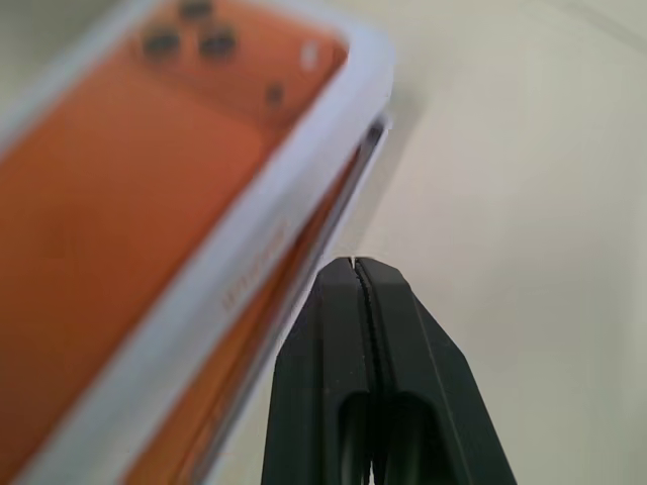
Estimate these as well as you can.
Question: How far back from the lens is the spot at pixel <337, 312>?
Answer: Somewhere near 0.069 m.

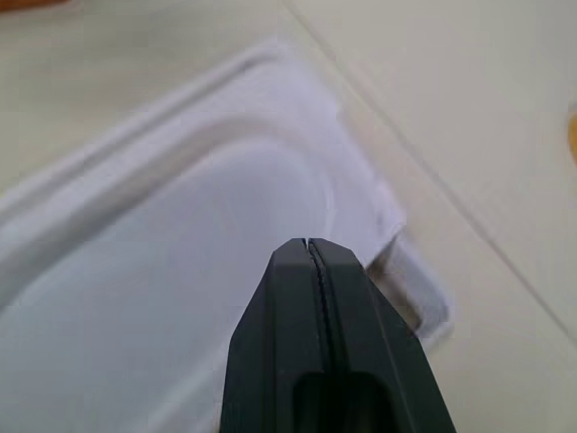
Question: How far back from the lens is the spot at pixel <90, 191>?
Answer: Somewhere near 0.142 m.

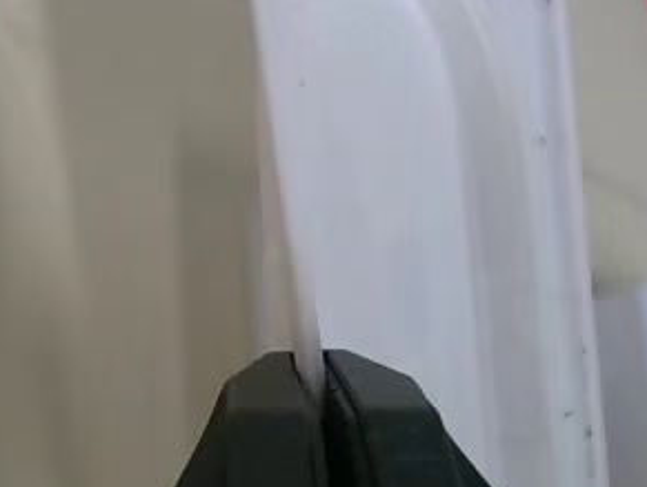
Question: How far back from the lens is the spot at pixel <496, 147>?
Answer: Somewhere near 0.173 m.

